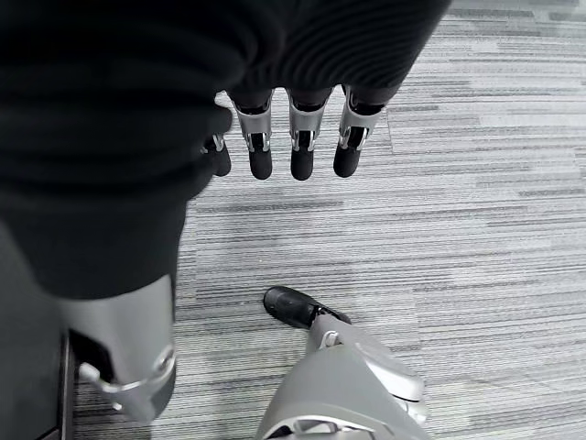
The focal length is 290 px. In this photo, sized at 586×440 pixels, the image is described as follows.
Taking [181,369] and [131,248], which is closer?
[131,248]

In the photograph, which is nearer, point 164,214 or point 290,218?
point 164,214

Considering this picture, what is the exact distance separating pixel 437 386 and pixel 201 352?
45.8 centimetres

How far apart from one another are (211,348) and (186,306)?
0.313 feet

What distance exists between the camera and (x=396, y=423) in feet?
0.50

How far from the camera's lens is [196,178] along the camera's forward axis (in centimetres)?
6.6

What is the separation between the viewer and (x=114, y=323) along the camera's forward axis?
76 mm

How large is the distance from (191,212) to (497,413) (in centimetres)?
72.2

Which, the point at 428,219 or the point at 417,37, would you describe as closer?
the point at 417,37

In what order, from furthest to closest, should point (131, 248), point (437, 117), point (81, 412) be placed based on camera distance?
point (437, 117) > point (81, 412) > point (131, 248)

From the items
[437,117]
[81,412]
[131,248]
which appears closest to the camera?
[131,248]

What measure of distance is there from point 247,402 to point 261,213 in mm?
370

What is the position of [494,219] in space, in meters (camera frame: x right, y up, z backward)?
(0.470, 0.032, -0.621)

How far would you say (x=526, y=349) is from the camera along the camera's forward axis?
0.57 metres

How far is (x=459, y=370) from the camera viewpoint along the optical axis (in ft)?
1.83

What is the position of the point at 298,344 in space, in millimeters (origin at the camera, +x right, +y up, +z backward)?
(41, -216, -565)

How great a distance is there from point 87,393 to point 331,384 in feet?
1.84

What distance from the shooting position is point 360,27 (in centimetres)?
6.3

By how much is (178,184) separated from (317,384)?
0.18m

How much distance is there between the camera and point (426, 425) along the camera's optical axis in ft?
1.76

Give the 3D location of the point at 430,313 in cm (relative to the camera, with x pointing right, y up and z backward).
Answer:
(30.9, -16.0, -57.9)

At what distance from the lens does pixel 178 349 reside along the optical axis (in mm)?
560

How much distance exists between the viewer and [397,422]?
0.499 feet
